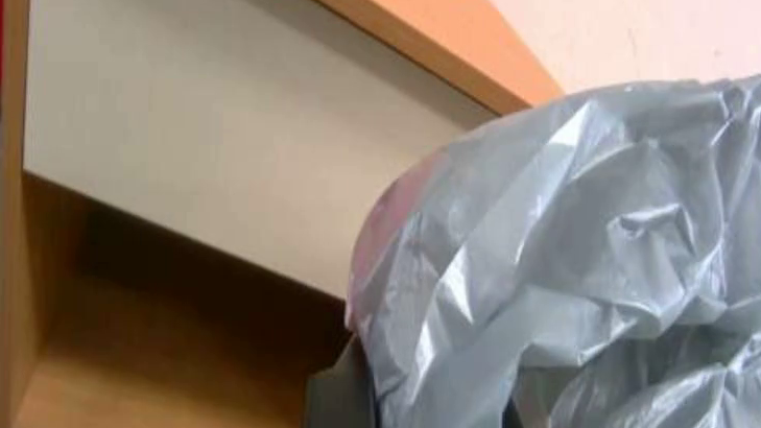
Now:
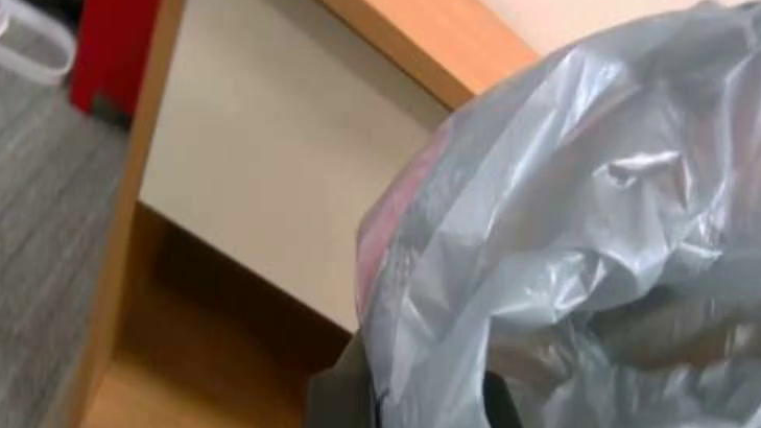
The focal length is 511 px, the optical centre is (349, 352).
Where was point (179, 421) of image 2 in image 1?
[118, 405]
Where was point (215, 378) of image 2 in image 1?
[153, 356]
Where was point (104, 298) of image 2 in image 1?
[10, 285]
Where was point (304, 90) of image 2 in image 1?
[176, 16]
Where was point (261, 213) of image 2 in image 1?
[156, 160]
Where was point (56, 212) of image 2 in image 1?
out of view
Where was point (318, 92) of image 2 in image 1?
[192, 15]
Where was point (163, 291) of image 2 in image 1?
[89, 280]
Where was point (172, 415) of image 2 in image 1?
[110, 401]
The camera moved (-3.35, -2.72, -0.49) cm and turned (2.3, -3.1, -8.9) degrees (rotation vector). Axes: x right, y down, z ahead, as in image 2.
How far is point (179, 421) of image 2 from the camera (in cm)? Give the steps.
In image 1: (118, 405)
Lens distortion: small, but non-square pixels can throw off triangulation
Depth ≈ 52.2 cm
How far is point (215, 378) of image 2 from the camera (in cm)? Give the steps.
In image 1: (153, 356)
Lens distortion: small
Corrected for the turn = (153, 356) rotated by (-2.3, 3.1, 8.9) degrees = (184, 348)
Parallax in x = 184 − 215 = -31 px
Pixels from centre = 184 − 349 = -165 px
Depth = (focal length × move right − pixels from centre × move ahead) / parallax = (511 × (-3.35) − (-165) × (-0.49)) / (-31) = (-1711.85 − 80.85) / (-31) = -1792.7 / (-31) = 57.8 cm
